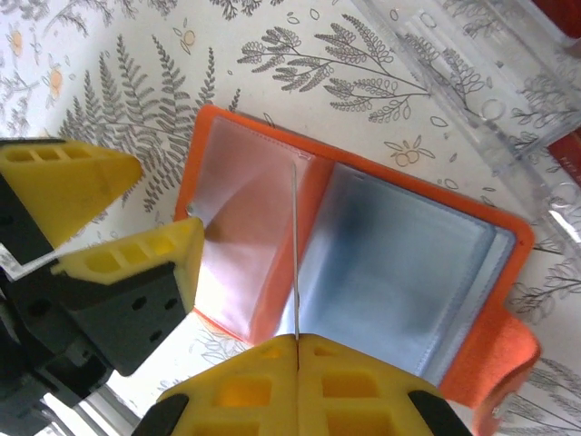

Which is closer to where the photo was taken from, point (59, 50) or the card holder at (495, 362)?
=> The card holder at (495, 362).
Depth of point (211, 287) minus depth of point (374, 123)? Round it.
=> 0.04 m.
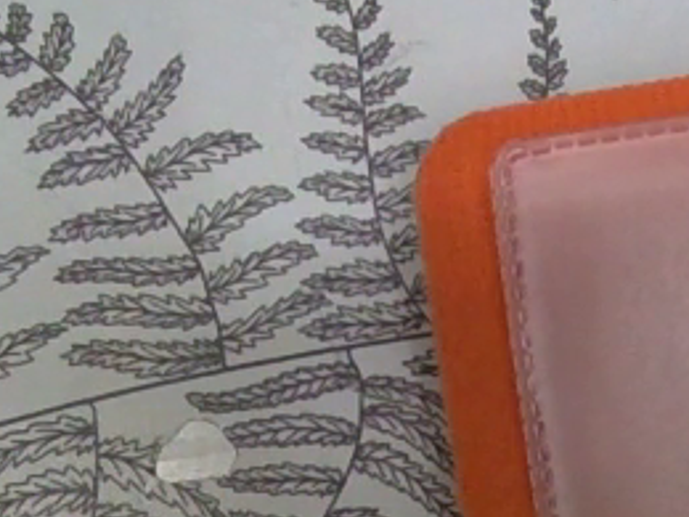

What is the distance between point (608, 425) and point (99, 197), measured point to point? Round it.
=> 0.05 m.
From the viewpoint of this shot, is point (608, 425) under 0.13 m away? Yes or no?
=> Yes.
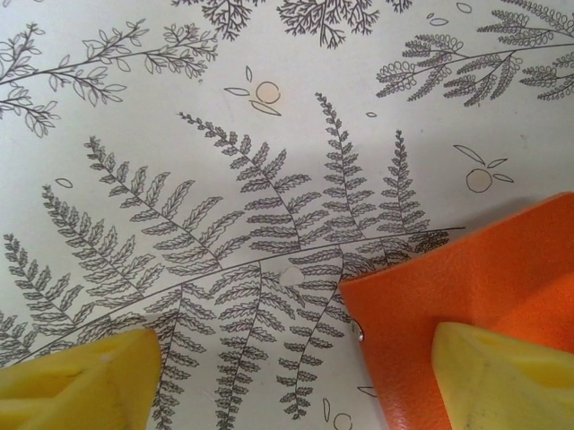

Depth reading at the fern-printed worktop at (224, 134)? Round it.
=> 0.11 m.
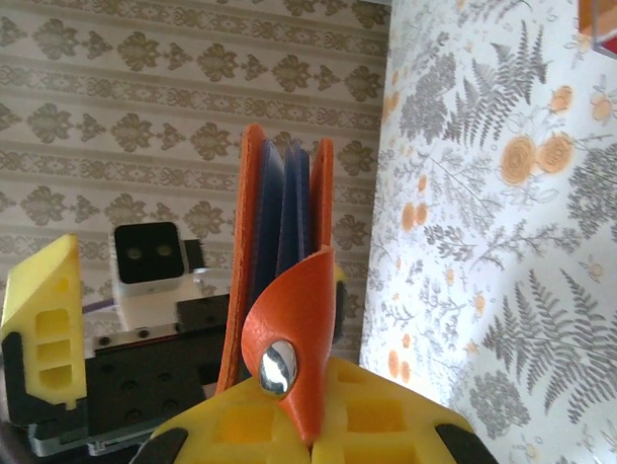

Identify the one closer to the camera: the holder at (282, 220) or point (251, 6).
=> The holder at (282, 220).
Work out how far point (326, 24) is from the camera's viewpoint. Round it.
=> 0.73 m.
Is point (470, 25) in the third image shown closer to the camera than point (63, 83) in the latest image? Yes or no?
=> Yes.
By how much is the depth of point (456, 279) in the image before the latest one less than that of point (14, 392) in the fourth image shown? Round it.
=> 0.05 m.
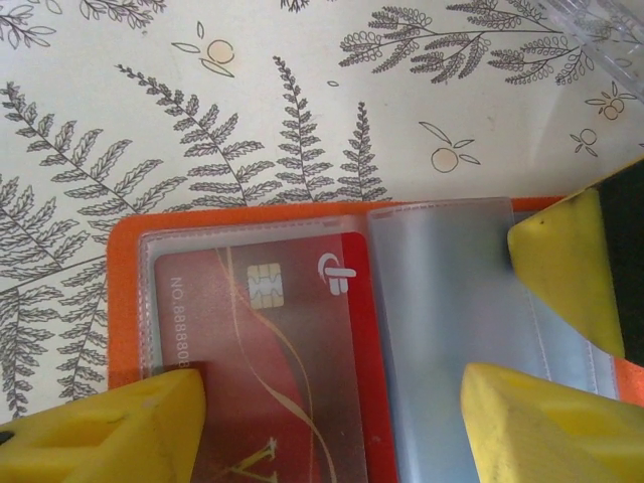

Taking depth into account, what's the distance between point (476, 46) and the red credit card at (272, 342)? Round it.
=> 0.11 m.
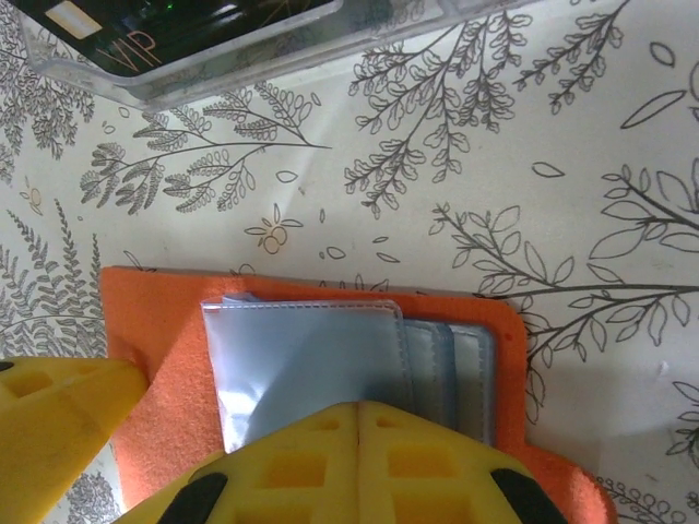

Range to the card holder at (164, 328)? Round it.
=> 0.14 m.
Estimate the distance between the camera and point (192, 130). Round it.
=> 0.12 m.
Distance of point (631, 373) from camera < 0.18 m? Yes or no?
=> Yes.
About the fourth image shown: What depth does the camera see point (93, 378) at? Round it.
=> 0.18 m.
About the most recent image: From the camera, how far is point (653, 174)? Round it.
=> 0.07 m.
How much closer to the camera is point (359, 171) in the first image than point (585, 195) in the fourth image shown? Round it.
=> 0.12 m.
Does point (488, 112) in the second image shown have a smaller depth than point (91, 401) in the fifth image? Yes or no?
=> No.
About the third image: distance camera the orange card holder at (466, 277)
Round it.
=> 0.09 m.
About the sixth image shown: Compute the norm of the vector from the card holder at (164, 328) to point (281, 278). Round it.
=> 0.05 m.
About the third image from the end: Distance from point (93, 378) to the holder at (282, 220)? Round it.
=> 0.15 m.
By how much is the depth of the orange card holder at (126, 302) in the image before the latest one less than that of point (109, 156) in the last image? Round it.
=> 0.05 m.
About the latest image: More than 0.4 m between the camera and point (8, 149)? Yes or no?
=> No.
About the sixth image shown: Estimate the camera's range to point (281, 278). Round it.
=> 0.11 m.
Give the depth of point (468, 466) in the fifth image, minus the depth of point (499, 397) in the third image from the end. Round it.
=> -0.23 m.
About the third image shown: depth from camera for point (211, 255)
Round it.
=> 0.11 m.
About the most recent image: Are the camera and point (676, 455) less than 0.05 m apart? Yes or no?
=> No.
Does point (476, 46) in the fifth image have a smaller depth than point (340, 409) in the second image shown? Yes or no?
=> No.
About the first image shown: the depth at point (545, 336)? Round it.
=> 0.12 m.
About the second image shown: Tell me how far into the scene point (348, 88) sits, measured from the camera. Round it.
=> 0.11 m.
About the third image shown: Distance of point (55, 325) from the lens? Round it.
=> 0.10 m.
